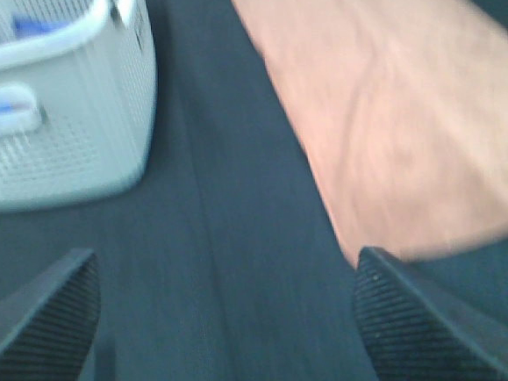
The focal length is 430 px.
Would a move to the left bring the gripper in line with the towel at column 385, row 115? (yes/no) No.
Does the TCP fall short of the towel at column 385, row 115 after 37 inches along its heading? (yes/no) No.
